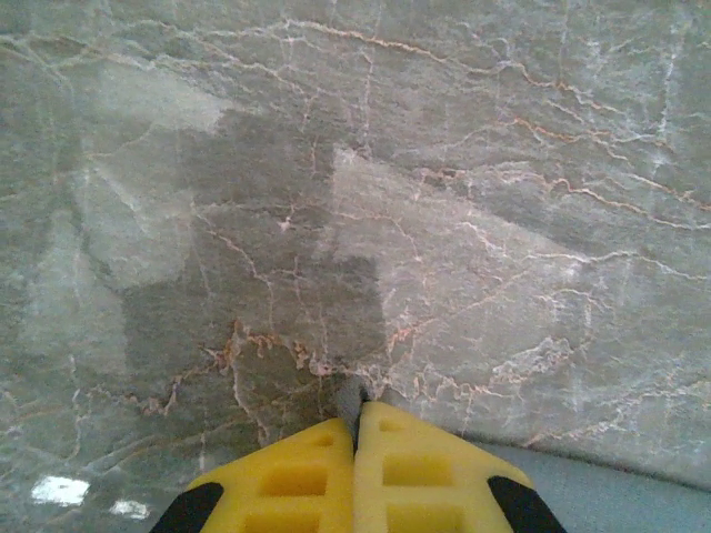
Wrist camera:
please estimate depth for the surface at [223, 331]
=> That's 88 millimetres.
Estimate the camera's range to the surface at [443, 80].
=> Maybe 86 millimetres.
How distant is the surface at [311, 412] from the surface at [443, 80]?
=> About 74 millimetres.
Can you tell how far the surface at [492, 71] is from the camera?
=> Close to 87 millimetres.
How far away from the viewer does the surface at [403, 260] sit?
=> About 92 millimetres from the camera.
